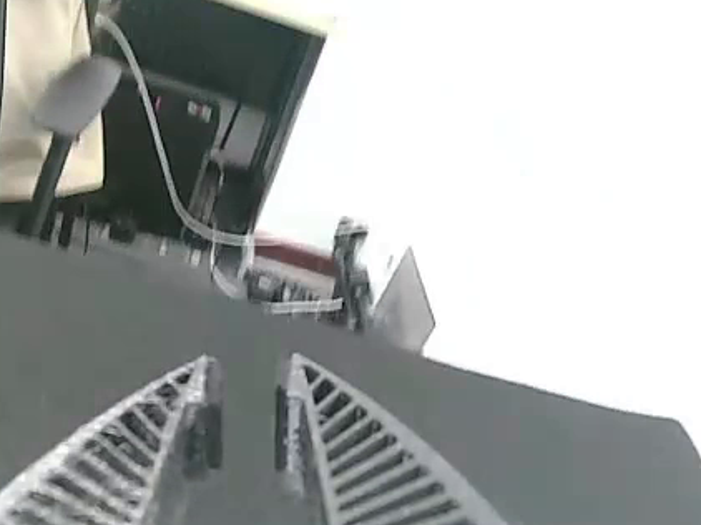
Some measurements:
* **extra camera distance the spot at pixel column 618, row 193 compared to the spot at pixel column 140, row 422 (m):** 1.99
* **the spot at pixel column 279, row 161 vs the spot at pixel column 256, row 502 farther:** spot at pixel column 279, row 161
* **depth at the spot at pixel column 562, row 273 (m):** 2.15
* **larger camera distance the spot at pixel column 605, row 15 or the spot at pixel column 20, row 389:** spot at pixel column 605, row 15
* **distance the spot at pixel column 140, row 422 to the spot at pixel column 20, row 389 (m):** 0.37
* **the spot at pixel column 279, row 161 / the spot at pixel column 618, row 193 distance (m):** 0.91
